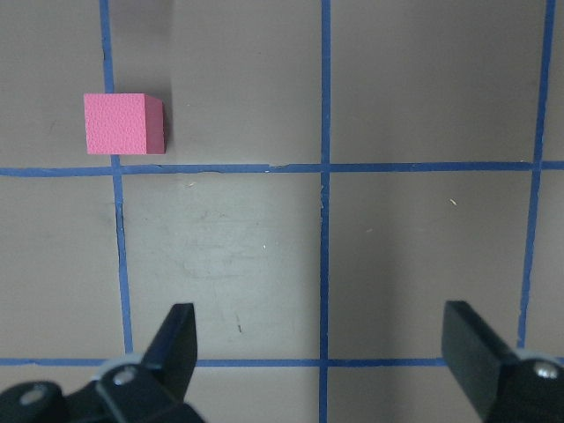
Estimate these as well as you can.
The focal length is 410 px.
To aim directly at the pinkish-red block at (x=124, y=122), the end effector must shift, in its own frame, up.
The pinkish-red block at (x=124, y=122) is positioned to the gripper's left.
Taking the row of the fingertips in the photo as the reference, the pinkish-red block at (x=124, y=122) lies above it.
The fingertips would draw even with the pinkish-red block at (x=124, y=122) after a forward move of 26.5 cm.
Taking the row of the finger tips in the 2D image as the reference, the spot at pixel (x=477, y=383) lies below it.
